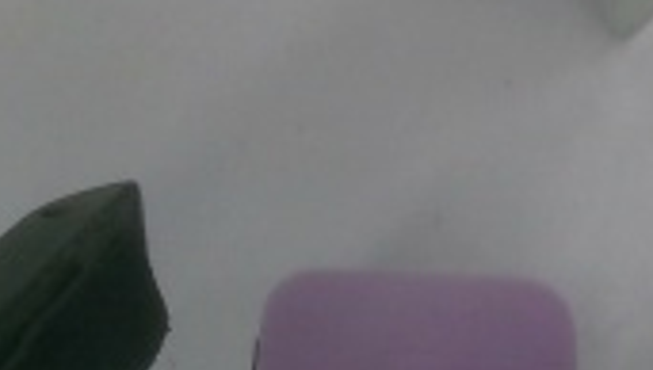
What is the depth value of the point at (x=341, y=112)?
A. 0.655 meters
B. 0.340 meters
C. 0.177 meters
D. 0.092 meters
C
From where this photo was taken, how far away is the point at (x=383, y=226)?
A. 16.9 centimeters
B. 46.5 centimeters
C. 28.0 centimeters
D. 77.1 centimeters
A
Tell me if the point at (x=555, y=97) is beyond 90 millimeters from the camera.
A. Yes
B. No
A
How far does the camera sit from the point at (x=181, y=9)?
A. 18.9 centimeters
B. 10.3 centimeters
A
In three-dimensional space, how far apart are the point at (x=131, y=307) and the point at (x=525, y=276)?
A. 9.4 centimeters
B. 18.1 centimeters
A
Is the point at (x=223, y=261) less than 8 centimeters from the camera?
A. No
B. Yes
A
